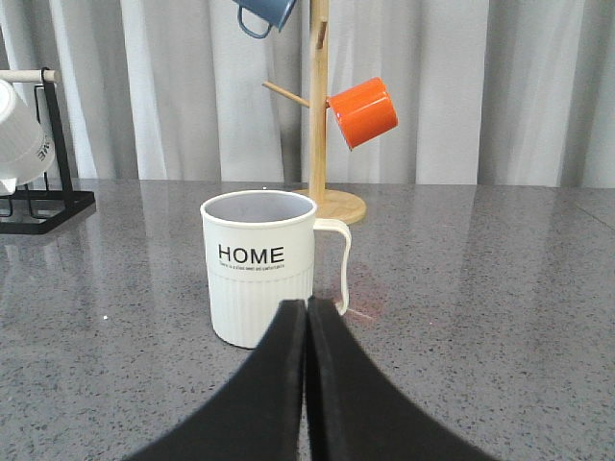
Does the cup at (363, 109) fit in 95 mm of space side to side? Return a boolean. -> True
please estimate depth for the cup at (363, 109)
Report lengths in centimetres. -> Depth: 55.9 cm.
